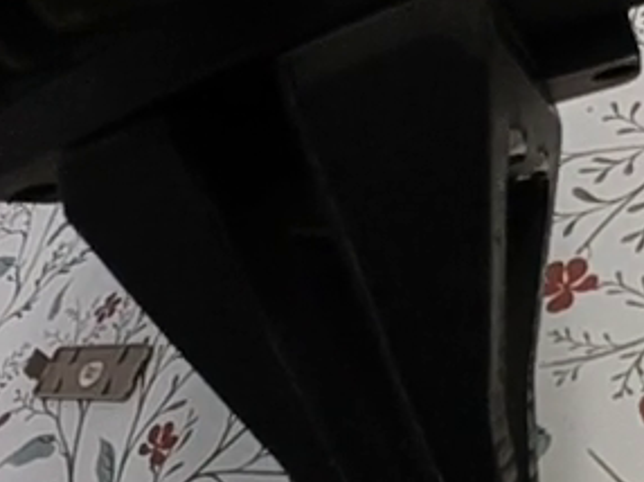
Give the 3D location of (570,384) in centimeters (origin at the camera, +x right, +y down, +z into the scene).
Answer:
(6.0, 3.4, 17.7)

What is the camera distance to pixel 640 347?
174mm

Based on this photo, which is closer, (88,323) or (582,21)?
(582,21)

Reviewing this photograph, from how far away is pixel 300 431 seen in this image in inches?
3.57

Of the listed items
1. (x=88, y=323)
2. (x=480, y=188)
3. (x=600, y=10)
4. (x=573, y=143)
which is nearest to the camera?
(x=480, y=188)

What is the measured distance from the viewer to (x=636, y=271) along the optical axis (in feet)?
0.628

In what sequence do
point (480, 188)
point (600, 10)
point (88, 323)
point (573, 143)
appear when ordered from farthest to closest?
1. point (88, 323)
2. point (573, 143)
3. point (600, 10)
4. point (480, 188)

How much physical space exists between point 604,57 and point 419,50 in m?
0.051

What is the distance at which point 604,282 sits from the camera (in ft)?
0.637

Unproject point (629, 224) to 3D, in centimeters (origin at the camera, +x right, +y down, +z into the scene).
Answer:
(8.6, -0.6, 20.5)

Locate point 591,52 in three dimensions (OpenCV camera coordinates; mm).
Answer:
(40, -29, 110)

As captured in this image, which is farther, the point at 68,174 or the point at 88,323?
the point at 88,323

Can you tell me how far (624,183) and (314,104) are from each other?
6.62 inches

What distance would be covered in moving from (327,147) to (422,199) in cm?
1.1

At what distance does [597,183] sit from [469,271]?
6.37 inches

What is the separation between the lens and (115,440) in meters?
0.243

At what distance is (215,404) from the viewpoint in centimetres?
23.2

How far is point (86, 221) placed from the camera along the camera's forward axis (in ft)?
0.294

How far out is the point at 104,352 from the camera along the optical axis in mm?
280

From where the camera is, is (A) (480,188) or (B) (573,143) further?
(B) (573,143)

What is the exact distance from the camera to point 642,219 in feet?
0.669

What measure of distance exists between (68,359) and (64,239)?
0.323 ft

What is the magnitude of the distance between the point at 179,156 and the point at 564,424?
12.3cm
